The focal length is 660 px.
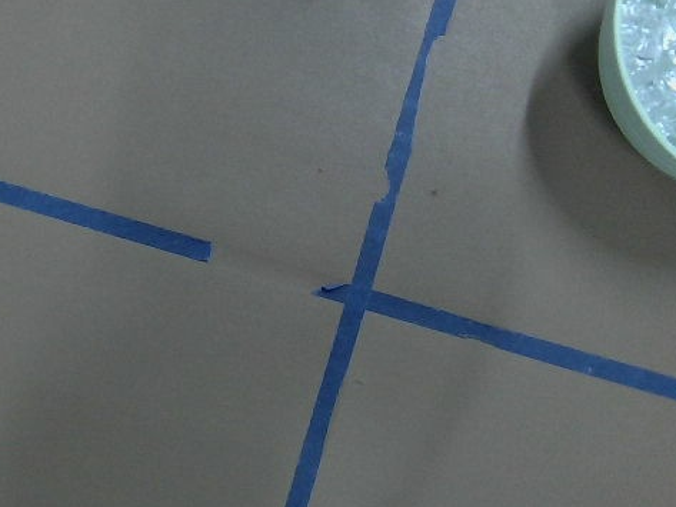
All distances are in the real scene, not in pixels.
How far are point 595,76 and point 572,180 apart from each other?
0.052 meters

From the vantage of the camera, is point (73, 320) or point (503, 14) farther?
point (503, 14)

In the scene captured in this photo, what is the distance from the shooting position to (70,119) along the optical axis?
0.305 m

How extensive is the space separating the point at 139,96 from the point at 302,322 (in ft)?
0.433

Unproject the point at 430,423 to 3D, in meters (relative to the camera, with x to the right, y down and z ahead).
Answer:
(0.042, 0.078, 0.308)

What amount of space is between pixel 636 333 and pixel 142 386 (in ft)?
0.757

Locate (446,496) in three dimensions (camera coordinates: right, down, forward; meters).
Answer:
(0.049, 0.111, 0.306)

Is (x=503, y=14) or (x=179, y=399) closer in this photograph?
(x=179, y=399)

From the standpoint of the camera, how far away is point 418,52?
31.9 centimetres

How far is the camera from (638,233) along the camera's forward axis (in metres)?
0.320

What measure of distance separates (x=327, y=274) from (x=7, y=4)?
0.201 metres

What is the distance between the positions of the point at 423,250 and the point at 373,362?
5.7 centimetres

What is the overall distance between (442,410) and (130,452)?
0.472 feet

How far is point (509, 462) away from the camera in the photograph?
0.309 m

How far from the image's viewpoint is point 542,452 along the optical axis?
310mm

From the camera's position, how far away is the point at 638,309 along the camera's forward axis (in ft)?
1.043

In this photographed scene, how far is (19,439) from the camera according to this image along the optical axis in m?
0.294

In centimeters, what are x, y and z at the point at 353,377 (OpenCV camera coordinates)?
(0.7, 5.7, 30.6)

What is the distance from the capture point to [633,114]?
0.272m

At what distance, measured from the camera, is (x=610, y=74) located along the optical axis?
284mm
